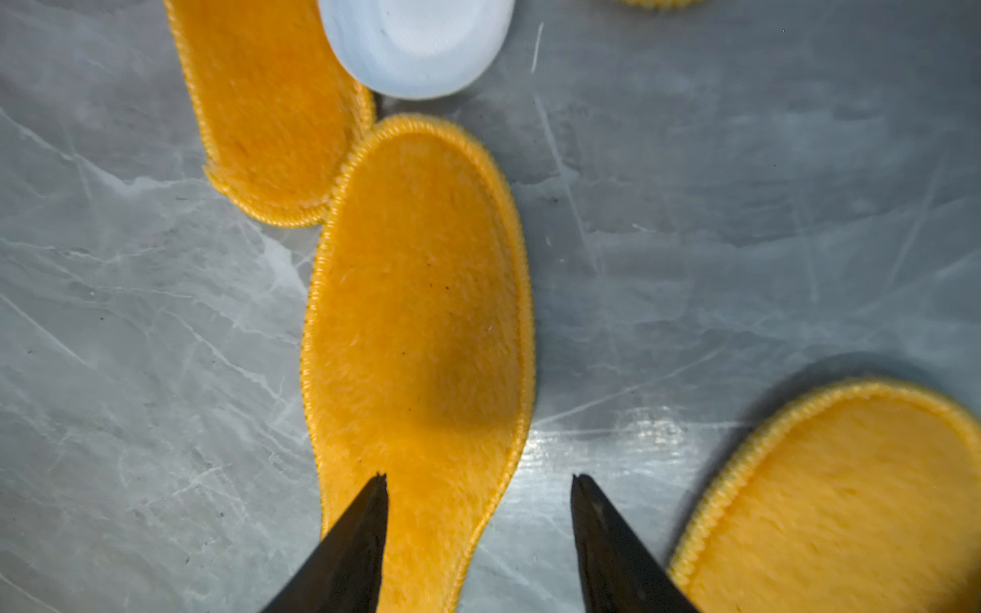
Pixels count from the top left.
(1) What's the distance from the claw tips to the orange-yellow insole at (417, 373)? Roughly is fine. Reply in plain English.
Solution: Distance from the fingertips to the orange-yellow insole at (417, 373): 40 mm.
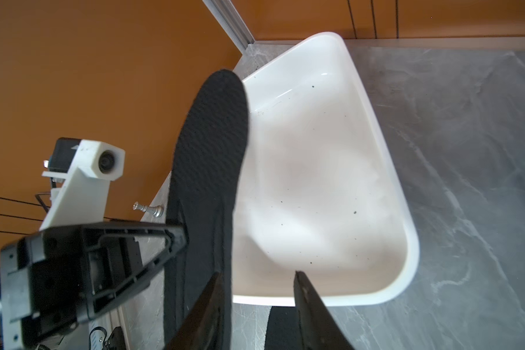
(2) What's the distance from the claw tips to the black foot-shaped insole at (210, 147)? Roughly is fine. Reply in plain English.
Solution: Distance from the fingertips to the black foot-shaped insole: 119 mm.
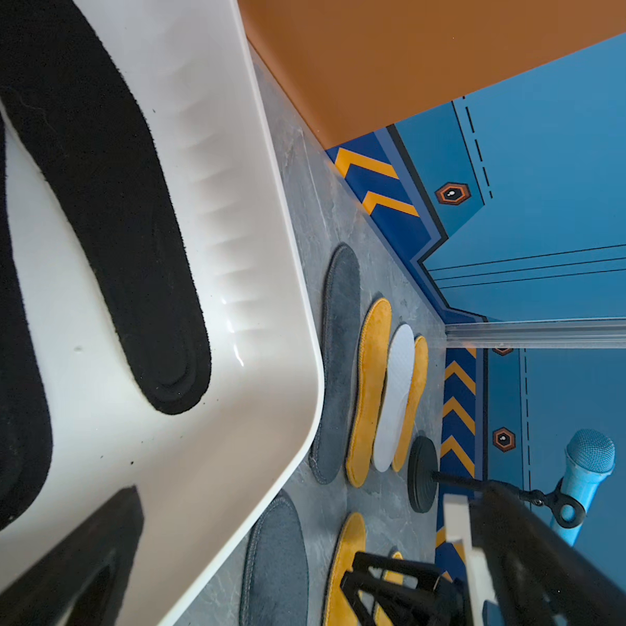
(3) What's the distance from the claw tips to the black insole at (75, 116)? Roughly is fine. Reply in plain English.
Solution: Distance from the fingertips to the black insole at (75, 116): 218 mm.
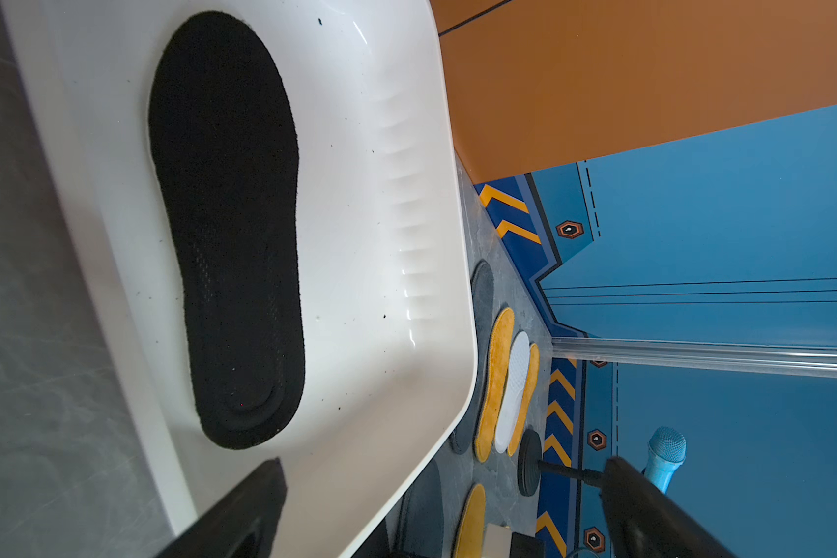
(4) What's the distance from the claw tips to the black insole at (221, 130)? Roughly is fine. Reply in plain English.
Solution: Distance from the fingertips to the black insole at (221, 130): 209 mm.
